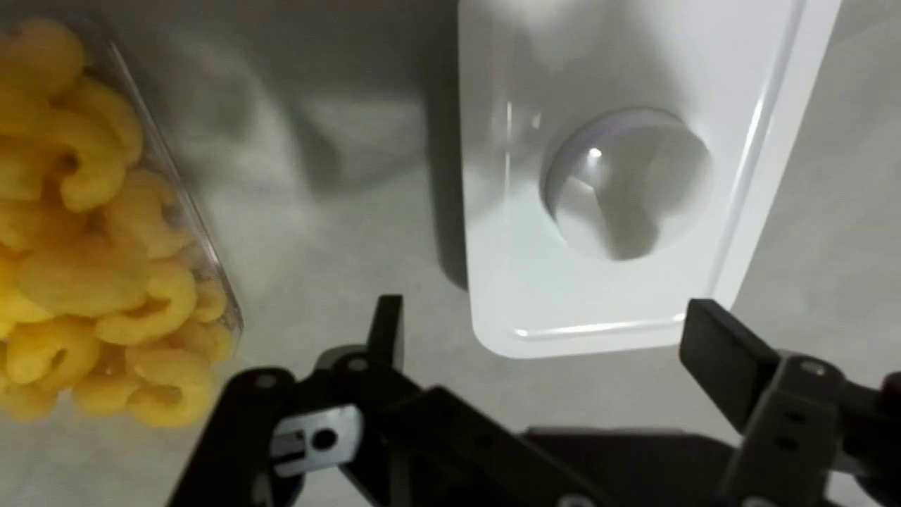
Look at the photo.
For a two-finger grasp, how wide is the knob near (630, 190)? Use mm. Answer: 50 mm.
